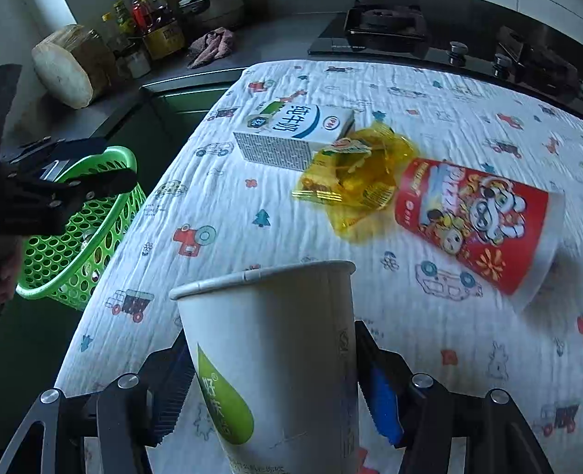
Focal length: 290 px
Is point (116,103) more in the foreground than point (30,228)? Write 1 for yes and 0 for no. 0
How far does the camera sit from the cloth located at (227,226)? No need to be exact. around 25 centimeters
Quick one: point (201,243) or the cup located at (274,374), which is farther out from the camera? point (201,243)
